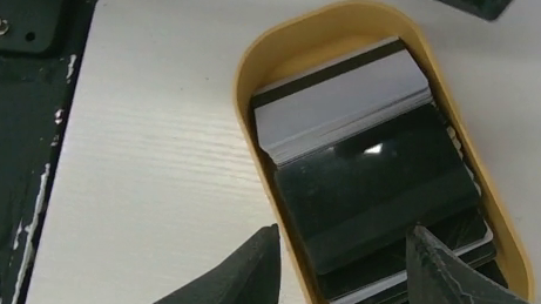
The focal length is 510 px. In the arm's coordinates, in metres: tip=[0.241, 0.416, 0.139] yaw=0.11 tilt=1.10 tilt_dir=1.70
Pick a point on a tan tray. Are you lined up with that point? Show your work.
Tan tray: at (340, 28)
Going straight down, the gripper lands at: (351, 253)
Gap right in the picture: about -0.006 m
Gap up in the picture: about 0.120 m
Picture right, in the arm's axes = (cos(yaw), sin(yaw)) = (cos(0.11), sin(0.11)) = (0.994, 0.110)
Picture up, in the arm's axes = (-sin(yaw), cos(yaw)) = (-0.110, 0.994)
Move = gap right * picture right + gap up * picture up = -0.006 * (0.994, 0.110) + 0.120 * (-0.110, 0.994) = (-0.019, 0.119) m
Target = tip + move = (0.241, 0.416) + (-0.019, 0.119) = (0.222, 0.535) m
Length of the move = sqrt((-0.019)^2 + 0.119^2) = 0.121 m
Lined up (within 0.02 m)? 0.121 >= 0.02, so no
